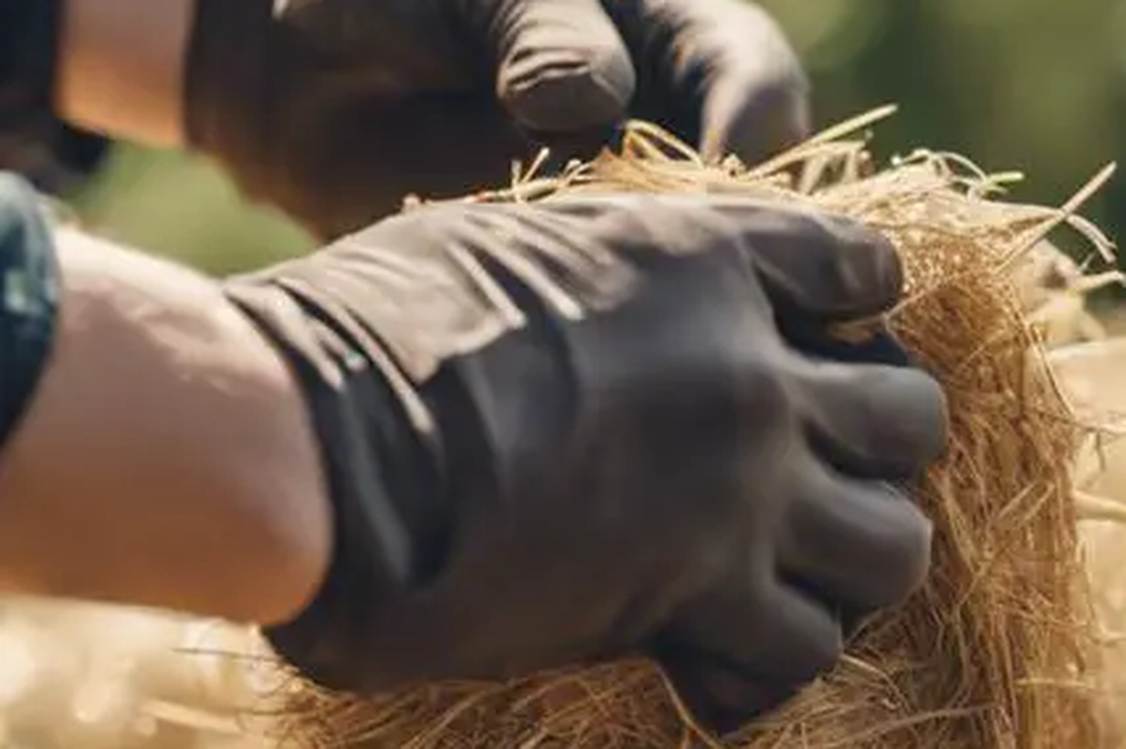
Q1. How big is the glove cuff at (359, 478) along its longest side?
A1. About 9.6 centimeters

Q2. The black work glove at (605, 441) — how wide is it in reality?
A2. About 10.6 centimeters

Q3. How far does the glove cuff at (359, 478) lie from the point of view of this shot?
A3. About 116.3 centimeters

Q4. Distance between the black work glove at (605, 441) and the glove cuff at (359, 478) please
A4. About 5.9 centimeters

